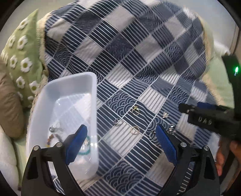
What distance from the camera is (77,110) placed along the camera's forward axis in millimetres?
271

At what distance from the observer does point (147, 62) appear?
0.990 feet

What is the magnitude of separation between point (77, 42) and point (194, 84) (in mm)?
482

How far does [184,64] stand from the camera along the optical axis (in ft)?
0.991

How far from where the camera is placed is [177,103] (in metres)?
0.269

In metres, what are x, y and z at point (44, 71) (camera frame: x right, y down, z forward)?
(-0.286, -0.108, 0.249)

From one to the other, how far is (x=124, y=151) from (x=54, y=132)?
0.716ft

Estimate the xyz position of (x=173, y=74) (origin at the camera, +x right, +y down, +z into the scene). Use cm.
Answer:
(22.3, -10.7, 33.3)

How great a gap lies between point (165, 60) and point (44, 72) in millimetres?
459

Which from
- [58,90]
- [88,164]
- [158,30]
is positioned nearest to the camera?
[88,164]

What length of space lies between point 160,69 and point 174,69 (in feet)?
0.213

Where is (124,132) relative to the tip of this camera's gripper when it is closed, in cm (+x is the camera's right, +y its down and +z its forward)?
(1.0, 4.9, 9.6)

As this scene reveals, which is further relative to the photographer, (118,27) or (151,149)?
(118,27)

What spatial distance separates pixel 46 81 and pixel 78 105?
0.541 feet

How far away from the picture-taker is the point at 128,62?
1.000ft

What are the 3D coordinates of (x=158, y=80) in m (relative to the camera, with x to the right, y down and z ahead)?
(0.147, -0.073, 0.328)

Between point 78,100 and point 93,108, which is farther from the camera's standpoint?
point 78,100

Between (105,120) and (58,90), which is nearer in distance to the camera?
(105,120)

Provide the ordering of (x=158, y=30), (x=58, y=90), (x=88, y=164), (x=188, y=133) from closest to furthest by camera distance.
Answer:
(x=88, y=164) < (x=188, y=133) < (x=158, y=30) < (x=58, y=90)

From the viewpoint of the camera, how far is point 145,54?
0.287 metres

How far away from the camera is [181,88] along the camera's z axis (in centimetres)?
28.8

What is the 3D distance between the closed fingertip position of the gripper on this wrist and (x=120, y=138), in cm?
10.7

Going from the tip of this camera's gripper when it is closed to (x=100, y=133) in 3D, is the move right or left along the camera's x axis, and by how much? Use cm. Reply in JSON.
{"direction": "left", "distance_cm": 5.2}

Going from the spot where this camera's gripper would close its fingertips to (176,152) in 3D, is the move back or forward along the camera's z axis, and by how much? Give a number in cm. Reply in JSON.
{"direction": "back", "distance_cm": 7.1}

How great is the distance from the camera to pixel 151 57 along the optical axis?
291 mm

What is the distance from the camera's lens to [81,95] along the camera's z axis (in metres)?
0.304

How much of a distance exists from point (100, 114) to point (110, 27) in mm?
270
